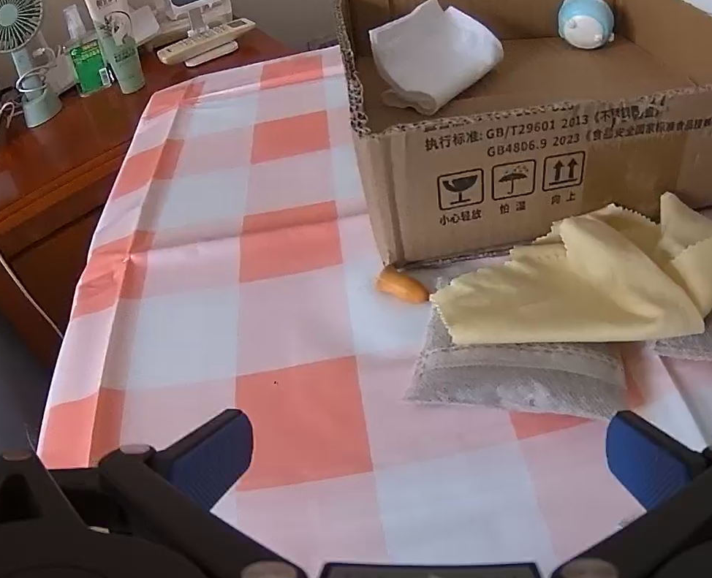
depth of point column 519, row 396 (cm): 19.7
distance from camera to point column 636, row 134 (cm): 21.7
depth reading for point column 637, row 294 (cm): 19.8
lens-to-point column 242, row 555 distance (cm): 6.6
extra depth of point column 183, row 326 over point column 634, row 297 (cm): 6.6
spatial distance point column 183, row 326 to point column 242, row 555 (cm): 21.1
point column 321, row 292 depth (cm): 26.7
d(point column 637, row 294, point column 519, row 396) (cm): 6.4
